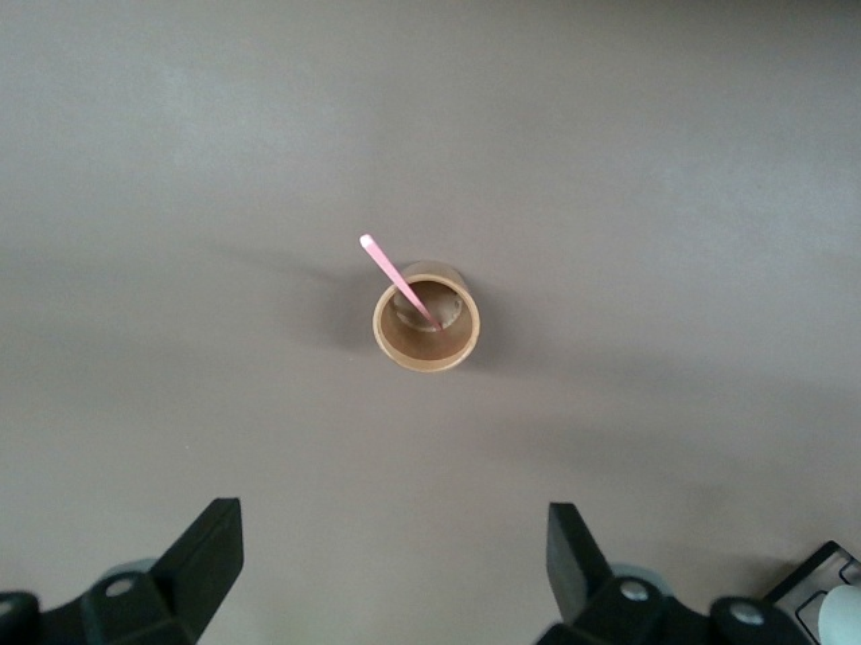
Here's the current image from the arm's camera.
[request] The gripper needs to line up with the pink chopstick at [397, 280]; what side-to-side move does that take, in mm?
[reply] left: 14 millimeters
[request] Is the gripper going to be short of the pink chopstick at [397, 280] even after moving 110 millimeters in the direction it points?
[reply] yes
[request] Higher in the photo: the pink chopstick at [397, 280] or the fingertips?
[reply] the pink chopstick at [397, 280]
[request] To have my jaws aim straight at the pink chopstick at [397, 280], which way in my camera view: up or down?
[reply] up
